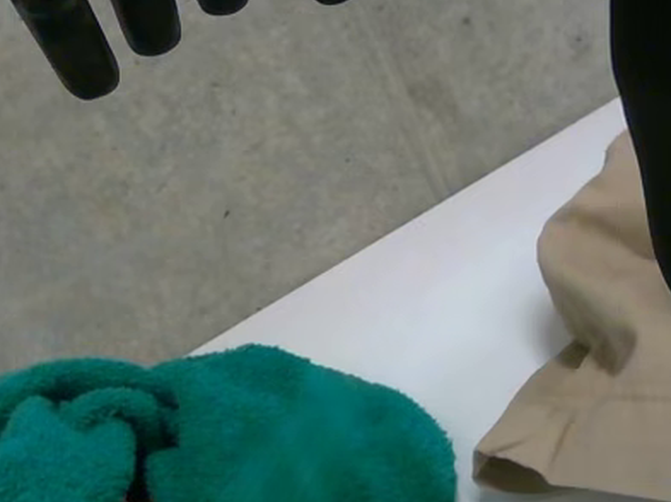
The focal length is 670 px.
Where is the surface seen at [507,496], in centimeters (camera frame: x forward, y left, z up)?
(27.5, -7.1, -10.1)

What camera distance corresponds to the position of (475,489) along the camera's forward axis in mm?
286

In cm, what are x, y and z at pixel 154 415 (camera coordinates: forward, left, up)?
(29.6, 7.9, -7.2)

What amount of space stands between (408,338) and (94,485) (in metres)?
0.241

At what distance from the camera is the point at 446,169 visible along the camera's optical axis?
70.0 centimetres

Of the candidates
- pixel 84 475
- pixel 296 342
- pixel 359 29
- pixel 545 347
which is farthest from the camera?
pixel 359 29

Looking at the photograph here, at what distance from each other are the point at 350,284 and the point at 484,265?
0.146 metres

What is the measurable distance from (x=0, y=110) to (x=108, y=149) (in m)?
0.094

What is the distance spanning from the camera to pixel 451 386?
14.49 inches

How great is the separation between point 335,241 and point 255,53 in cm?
19.9

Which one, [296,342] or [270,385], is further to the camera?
[296,342]

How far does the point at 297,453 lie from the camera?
28.7 cm

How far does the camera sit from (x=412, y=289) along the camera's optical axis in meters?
0.524

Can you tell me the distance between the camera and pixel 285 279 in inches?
26.50

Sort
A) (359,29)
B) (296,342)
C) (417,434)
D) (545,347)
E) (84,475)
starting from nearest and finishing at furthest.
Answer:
(84,475) → (417,434) → (545,347) → (296,342) → (359,29)

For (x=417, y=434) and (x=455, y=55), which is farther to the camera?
(x=455, y=55)

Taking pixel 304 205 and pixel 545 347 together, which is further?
pixel 304 205

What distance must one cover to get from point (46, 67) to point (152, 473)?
43.6 cm

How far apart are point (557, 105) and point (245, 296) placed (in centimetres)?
39.3

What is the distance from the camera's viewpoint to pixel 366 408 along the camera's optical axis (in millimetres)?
314

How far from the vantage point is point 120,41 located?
592 millimetres

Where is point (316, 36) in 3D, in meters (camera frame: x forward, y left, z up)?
(0.640, 0.018, 0.206)

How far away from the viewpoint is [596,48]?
2.376 feet
